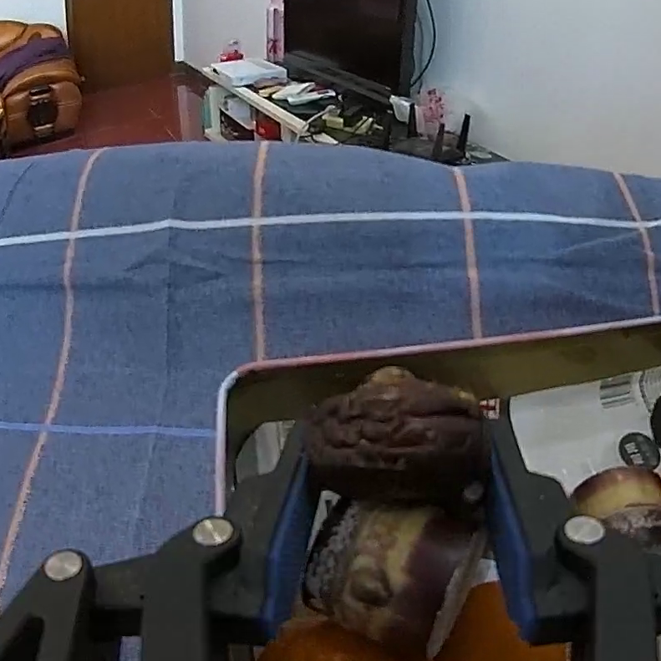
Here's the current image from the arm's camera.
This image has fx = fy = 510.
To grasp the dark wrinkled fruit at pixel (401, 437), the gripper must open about 38 mm.
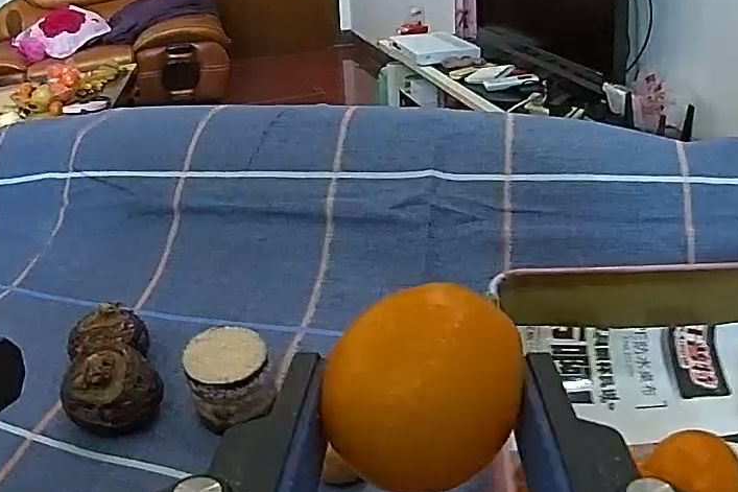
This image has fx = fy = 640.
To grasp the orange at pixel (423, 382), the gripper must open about 33 mm.
